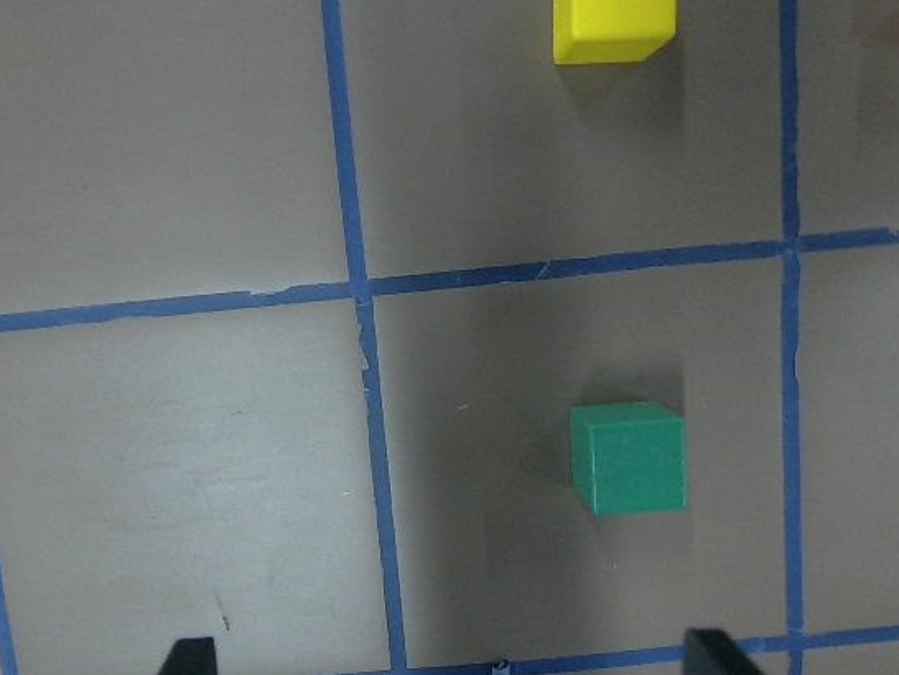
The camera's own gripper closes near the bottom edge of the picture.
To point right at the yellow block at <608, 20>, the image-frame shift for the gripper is up.
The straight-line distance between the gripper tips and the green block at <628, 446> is 26.1 centimetres.
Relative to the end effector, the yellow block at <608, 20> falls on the right.
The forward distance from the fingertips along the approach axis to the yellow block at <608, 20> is 22.8 centimetres.
